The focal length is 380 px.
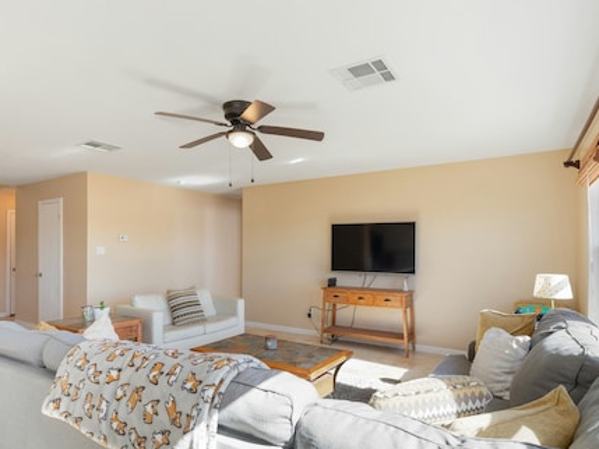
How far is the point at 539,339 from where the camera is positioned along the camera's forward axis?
1935 mm

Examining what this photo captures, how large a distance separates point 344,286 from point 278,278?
120 cm

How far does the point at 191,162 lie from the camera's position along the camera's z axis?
15.5ft

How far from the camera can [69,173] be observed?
534 cm

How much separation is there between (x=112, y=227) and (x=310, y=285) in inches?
118

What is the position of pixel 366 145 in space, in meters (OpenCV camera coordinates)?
(0.69, -0.80, 3.97)

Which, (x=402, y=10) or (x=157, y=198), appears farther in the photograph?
(x=157, y=198)

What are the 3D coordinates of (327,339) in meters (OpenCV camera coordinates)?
(0.38, 1.60, 5.08)

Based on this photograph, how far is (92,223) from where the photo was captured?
5.18 metres

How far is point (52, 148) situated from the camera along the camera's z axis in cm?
408

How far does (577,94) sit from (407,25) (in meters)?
1.59

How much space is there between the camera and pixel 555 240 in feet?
13.3

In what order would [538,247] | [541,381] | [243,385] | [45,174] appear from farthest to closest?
1. [45,174]
2. [538,247]
3. [541,381]
4. [243,385]

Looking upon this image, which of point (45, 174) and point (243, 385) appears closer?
point (243, 385)

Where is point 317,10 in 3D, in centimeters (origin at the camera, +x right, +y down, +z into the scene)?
(8, -99, 184)

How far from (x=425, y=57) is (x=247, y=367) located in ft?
6.53

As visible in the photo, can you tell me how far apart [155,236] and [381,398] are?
18.0 feet

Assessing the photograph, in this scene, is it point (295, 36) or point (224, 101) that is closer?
point (295, 36)

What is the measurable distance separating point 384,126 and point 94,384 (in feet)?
9.68

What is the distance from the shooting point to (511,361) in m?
2.03

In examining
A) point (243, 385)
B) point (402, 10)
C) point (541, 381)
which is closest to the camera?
point (243, 385)

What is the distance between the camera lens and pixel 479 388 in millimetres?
1339

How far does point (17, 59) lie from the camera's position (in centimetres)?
224
